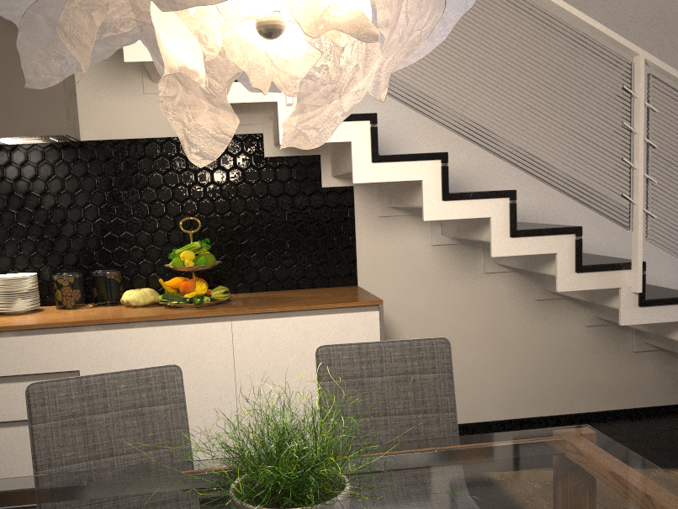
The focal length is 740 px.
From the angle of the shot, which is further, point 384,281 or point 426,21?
point 384,281

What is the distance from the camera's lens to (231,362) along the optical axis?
3.34m

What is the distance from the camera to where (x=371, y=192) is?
402 centimetres

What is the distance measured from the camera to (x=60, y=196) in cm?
373

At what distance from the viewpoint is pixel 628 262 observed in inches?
130

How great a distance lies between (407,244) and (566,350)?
3.67 ft

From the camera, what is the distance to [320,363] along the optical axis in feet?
7.50

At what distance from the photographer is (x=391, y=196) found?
154 inches

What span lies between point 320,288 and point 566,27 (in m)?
1.72

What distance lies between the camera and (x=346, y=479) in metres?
1.43

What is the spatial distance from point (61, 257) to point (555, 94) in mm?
2473

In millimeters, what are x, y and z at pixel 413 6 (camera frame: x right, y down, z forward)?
(125, -419, 1297)

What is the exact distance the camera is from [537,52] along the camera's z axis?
3.13m

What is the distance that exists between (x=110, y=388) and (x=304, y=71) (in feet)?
3.56

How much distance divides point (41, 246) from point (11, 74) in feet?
2.82

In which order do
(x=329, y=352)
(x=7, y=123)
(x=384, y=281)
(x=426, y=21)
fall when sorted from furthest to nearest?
(x=384, y=281) → (x=7, y=123) → (x=329, y=352) → (x=426, y=21)

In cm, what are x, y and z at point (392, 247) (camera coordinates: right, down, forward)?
(29, -3, 406)

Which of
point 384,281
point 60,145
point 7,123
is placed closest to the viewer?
point 7,123

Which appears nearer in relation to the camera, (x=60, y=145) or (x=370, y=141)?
(x=370, y=141)

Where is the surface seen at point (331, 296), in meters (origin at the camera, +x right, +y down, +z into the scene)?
(-0.04, 0.21, 3.64)

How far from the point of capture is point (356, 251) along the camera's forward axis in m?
4.01

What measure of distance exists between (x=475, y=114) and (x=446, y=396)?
130cm

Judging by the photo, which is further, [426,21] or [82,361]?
[82,361]
